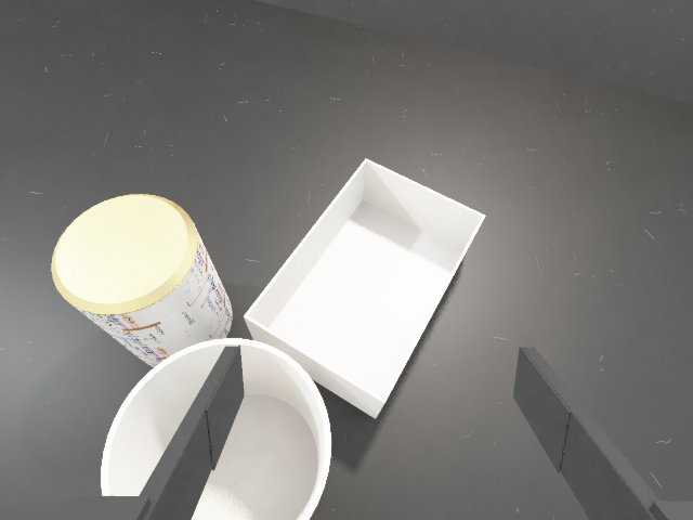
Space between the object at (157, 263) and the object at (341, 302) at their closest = 2.0 cm
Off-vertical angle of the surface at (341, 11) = 0°
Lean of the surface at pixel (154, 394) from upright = 2°
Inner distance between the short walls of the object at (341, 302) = 15.2 cm
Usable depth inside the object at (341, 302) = 5.0 cm
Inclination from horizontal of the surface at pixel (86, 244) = 0°
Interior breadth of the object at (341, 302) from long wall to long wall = 9.7 cm
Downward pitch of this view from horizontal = 61°
